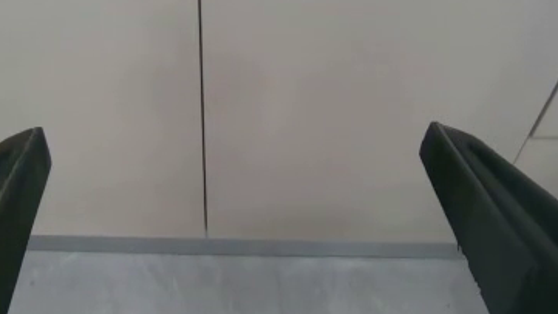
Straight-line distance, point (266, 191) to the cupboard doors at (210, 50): 8.9 inches.
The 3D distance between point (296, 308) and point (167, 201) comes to 11.1 inches.
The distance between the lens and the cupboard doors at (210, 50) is 20.4 inches.
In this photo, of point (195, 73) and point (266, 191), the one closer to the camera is point (195, 73).
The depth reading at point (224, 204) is 27.1 inches.
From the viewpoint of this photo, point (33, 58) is 19.7 inches away.
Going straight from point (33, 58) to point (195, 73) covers 6.8 inches.
